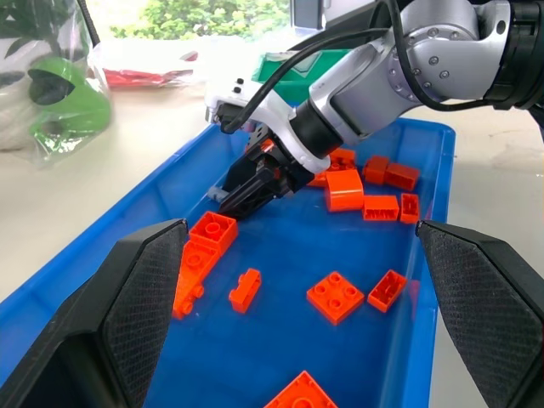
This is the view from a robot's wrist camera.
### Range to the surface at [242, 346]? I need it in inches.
Approx. 8.6 in.

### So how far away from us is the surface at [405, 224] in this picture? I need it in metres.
Approx. 0.287 m.

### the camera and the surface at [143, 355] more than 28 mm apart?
Yep.

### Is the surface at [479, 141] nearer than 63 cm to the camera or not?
Yep.

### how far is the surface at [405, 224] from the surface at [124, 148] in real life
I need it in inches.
Approx. 14.0 in.

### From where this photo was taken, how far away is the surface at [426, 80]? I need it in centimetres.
Approx. 20.8 cm.

